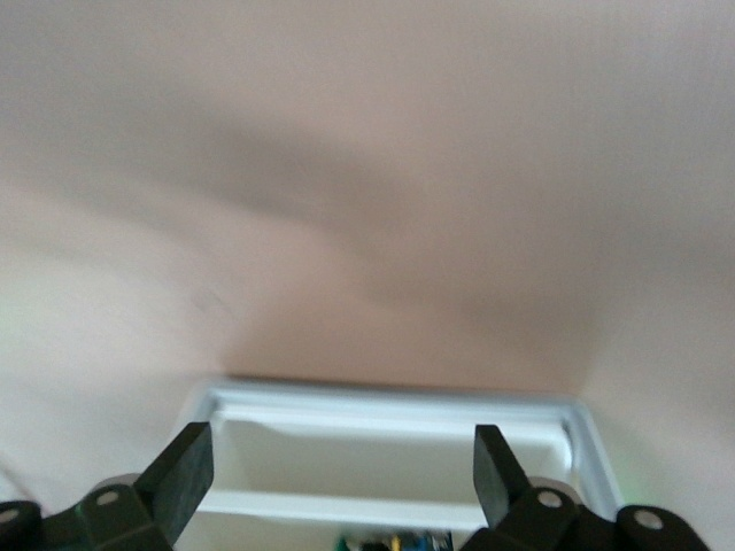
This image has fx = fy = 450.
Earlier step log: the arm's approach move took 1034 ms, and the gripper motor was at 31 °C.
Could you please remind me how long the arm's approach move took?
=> The arm's approach move took 1034 ms.
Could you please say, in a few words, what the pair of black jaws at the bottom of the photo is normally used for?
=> Gripping and holding objects.
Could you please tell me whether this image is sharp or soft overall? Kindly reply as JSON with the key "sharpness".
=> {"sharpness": "soft"}
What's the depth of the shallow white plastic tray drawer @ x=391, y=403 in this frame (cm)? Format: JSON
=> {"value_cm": 34}
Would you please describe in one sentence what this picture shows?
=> Two dark gripper fingers are in front of a white, open-topped container with some small colourful items at the bottom edge of the view, against a plain pale surface with soft shadows.
